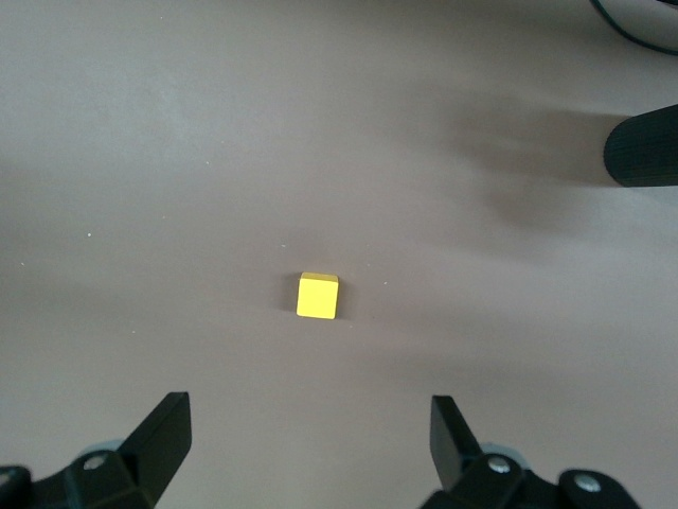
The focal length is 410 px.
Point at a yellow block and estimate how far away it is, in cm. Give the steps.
Location: (319, 288)
Edges: (315, 317), (320, 274)
Size in the image = √((320 - 315)² + (317 - 274)²) = 43 px
True size ≈ 5.6 cm
Distance = focal length · true size / size in the image = 410 · 5.6 / 43 = 53.4 cm
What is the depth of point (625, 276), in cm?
58.2
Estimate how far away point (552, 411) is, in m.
0.61
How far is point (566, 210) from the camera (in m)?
0.57
